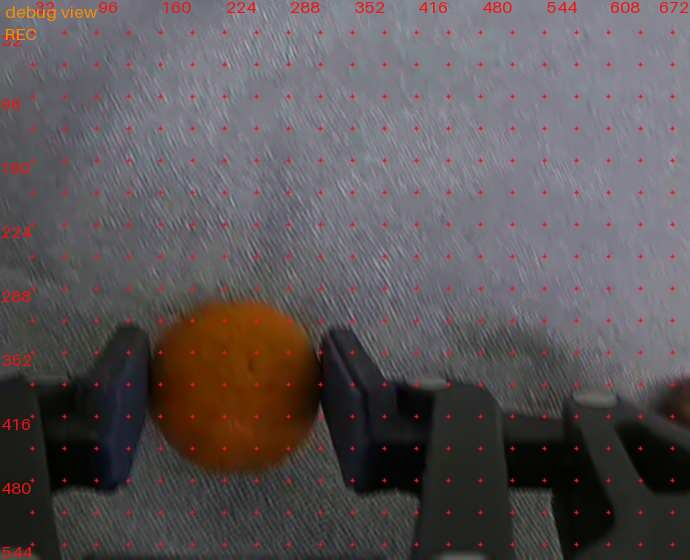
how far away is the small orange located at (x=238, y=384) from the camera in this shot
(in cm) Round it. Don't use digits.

fifteen centimetres

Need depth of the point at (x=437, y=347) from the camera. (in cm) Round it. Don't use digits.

twenty-one centimetres

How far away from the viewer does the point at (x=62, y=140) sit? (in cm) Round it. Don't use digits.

nineteen centimetres

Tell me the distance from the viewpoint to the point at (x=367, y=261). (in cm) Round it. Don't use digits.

twenty-one centimetres

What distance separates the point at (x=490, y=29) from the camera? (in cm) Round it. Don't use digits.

twenty-three centimetres

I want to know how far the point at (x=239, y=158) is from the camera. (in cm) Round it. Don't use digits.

twenty centimetres

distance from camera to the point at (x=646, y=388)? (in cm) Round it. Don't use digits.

twenty-two centimetres

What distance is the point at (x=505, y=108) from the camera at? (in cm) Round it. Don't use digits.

twenty-three centimetres

